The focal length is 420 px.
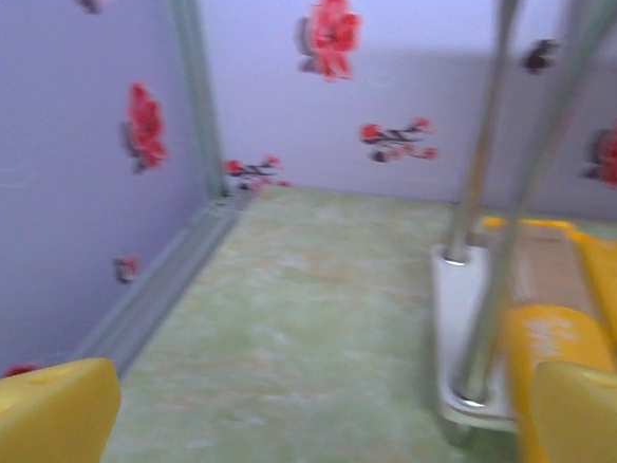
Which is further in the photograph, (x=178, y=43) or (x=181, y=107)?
(x=181, y=107)

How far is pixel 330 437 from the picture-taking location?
346mm

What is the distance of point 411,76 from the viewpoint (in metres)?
0.56

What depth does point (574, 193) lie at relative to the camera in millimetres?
583

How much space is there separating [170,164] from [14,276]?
26.8cm

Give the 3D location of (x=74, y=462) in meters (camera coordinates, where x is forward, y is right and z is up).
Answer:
(0.082, -0.045, -0.045)

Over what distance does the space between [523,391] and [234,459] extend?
0.743 ft

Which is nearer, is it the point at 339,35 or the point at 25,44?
the point at 25,44

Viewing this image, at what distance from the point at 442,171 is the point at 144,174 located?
16.75 inches

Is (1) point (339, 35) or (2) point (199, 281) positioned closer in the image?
(2) point (199, 281)

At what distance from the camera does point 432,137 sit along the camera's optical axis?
1.946 feet

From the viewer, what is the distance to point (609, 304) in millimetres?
340

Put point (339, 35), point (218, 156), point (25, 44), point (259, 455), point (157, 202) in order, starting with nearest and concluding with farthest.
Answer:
point (259, 455)
point (25, 44)
point (339, 35)
point (157, 202)
point (218, 156)

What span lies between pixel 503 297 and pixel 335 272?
28.9cm

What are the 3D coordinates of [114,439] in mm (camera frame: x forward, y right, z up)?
(354, -164, -175)

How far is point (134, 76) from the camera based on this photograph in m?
0.52

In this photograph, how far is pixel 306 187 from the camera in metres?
0.69

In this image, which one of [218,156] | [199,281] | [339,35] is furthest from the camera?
[218,156]

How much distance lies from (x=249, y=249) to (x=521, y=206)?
40.4cm

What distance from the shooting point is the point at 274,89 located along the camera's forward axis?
2.021 feet

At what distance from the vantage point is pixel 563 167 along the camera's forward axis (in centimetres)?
56.7

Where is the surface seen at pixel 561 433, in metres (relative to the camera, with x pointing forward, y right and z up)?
(0.083, 0.051, -0.041)

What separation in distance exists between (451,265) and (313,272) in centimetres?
17.2
